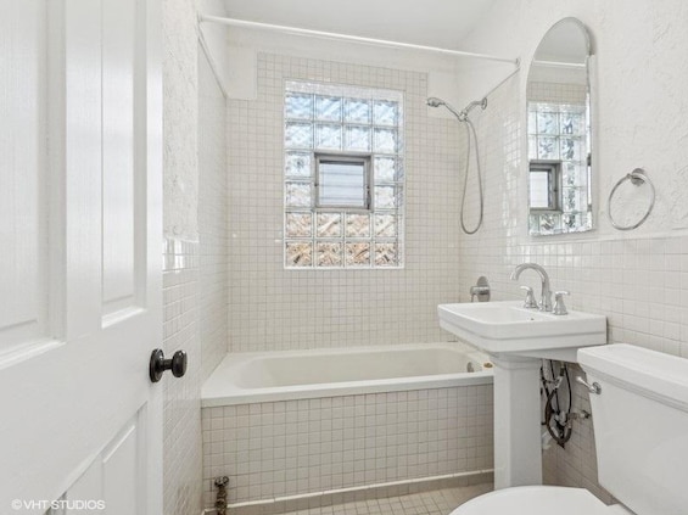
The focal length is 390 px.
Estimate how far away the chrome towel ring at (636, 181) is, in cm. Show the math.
Edge pixels: (633, 169), (633, 230)
Real size ≈ 20.6 cm
Size in the image = 230 − 169 = 61 px
Distance = focal length × real size / size in the image = 390 × 20.6 / 61 = 131.7 cm
